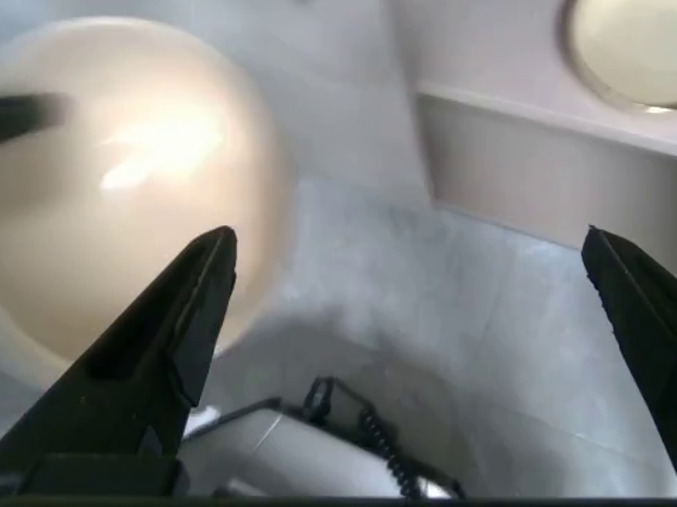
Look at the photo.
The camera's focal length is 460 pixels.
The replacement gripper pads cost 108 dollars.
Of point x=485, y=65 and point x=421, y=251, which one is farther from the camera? point x=421, y=251
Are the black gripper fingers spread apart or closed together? The gripper fingers are spread apart.
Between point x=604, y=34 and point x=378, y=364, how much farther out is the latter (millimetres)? 440
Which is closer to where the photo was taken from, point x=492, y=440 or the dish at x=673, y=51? dish at x=673, y=51
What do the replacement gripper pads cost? The replacement gripper pads cost 108 dollars.
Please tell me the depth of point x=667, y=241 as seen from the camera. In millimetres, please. 559
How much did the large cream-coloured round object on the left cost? I can't tell its cost from the photo.
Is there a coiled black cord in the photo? Yes, a coiled black cord is visible near the bottom.
